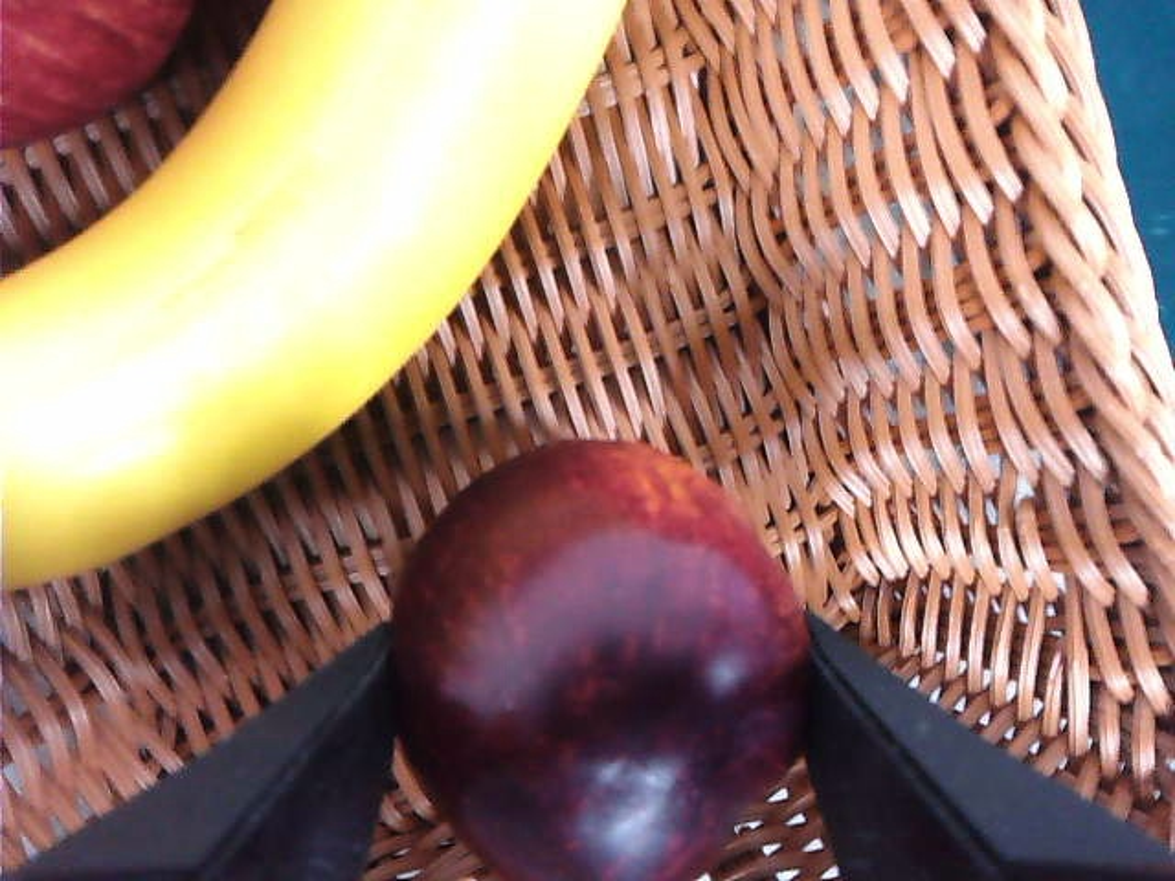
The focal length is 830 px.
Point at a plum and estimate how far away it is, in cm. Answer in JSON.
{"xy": [601, 663], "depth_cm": 9.3}
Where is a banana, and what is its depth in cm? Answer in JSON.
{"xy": [241, 276], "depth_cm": 10.6}
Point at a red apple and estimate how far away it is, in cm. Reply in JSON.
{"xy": [74, 55], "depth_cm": 10.4}
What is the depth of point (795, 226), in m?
0.146
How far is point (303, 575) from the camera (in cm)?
15.3
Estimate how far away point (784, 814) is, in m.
0.144
